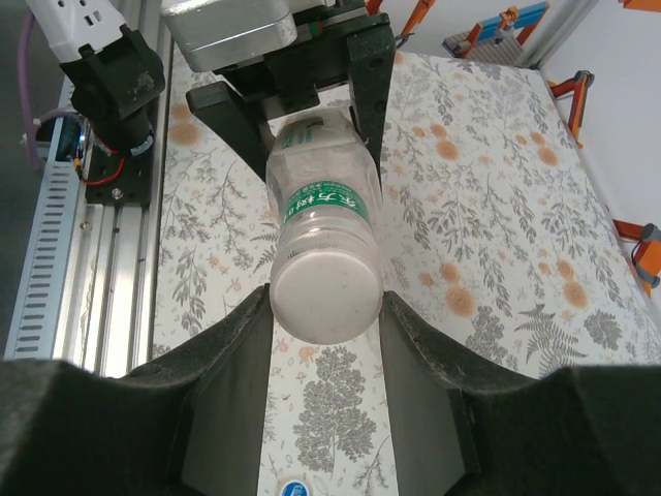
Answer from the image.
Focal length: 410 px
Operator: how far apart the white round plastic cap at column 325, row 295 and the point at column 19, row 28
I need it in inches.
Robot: 27 in
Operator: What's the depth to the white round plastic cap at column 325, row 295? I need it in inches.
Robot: 5 in
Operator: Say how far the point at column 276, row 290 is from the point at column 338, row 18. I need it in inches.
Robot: 5 in
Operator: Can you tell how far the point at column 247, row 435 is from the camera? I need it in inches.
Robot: 4 in
